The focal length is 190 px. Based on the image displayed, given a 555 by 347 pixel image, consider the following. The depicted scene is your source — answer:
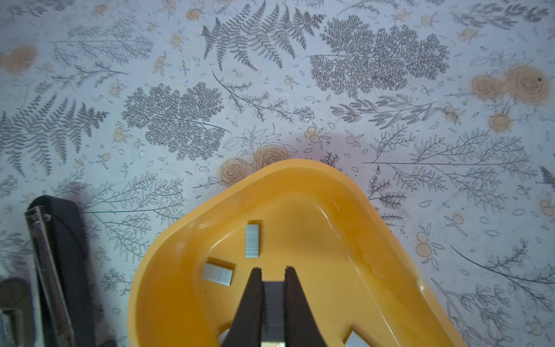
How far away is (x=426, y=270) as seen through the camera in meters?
0.169

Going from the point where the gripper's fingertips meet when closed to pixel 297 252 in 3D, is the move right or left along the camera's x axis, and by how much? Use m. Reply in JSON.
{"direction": "right", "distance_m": 0.022}

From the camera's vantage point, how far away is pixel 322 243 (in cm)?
17.5

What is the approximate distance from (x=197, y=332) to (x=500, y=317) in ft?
0.808

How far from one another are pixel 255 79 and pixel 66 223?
23.3cm

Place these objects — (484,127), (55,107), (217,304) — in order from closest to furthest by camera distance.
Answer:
(217,304) → (484,127) → (55,107)

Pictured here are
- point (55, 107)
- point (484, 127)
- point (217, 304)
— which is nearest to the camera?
point (217, 304)

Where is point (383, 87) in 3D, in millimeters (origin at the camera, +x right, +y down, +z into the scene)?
(121, -84, 215)

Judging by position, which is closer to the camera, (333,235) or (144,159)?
(333,235)

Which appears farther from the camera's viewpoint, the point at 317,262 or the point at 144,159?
the point at 144,159

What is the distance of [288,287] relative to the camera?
3.06 inches

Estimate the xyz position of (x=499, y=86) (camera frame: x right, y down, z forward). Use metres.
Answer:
(0.239, -0.082, 0.206)

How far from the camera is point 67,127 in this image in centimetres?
23.0

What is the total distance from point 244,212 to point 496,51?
0.320m

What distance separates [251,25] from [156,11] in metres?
0.136

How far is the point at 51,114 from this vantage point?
0.776ft

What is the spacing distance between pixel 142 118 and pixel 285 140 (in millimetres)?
168

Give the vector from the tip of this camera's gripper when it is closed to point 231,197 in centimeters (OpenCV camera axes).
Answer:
(-2.8, -3.2, 3.8)

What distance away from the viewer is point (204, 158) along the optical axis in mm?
209

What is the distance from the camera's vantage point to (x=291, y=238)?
178 millimetres

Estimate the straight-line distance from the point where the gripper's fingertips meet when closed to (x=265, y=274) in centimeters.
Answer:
8.7

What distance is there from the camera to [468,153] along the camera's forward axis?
0.628ft

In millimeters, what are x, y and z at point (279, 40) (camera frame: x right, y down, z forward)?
(7, -147, 239)

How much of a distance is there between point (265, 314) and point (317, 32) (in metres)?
0.271

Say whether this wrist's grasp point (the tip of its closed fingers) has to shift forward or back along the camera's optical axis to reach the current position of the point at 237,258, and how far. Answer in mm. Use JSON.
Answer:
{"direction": "forward", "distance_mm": 83}

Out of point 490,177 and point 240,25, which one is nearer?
point 490,177

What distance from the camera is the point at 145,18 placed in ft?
0.863
